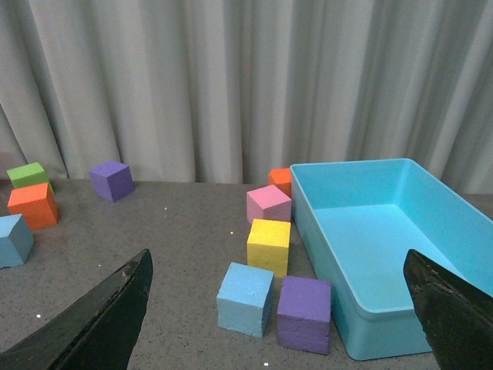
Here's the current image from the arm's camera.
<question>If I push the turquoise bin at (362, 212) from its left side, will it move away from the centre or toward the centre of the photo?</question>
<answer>away from the centre</answer>
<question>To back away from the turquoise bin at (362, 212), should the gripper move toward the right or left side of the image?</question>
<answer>left</answer>
